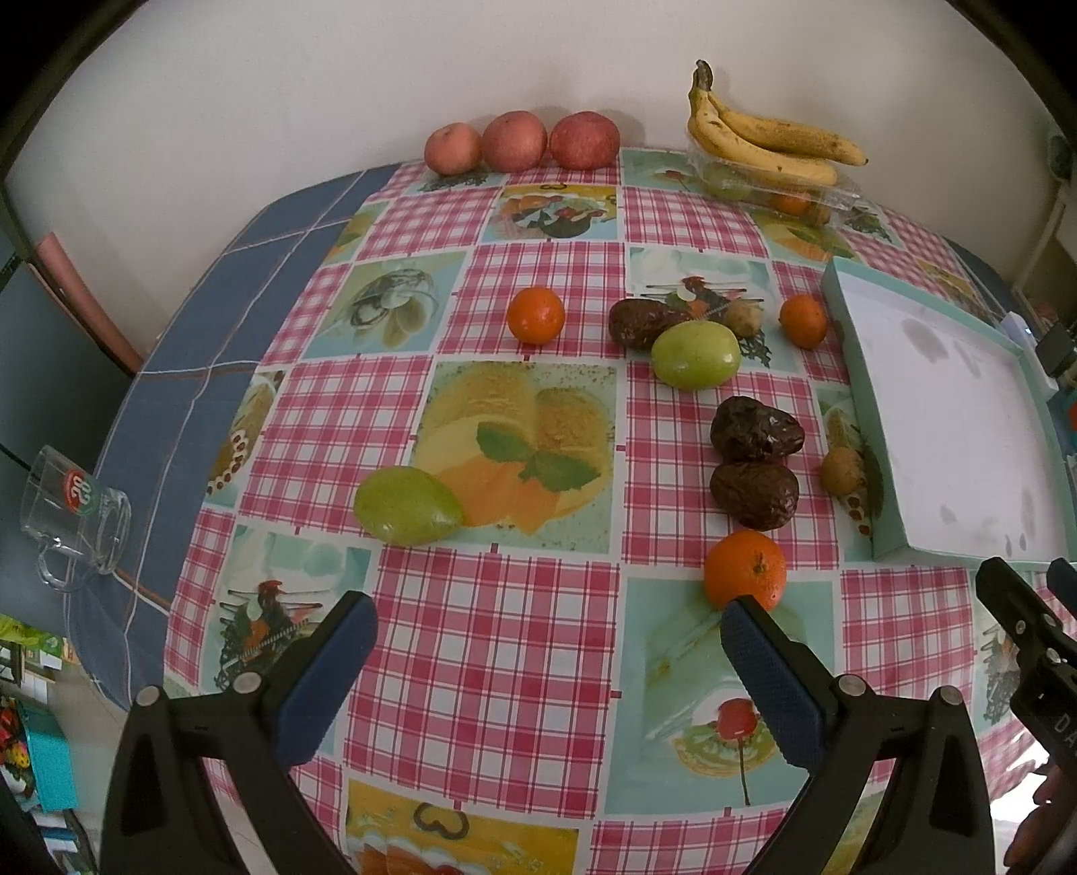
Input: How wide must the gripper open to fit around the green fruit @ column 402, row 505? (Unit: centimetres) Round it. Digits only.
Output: 4
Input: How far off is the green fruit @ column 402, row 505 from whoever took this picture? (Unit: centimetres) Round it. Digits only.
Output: 18
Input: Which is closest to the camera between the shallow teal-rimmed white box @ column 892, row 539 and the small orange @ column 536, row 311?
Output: shallow teal-rimmed white box
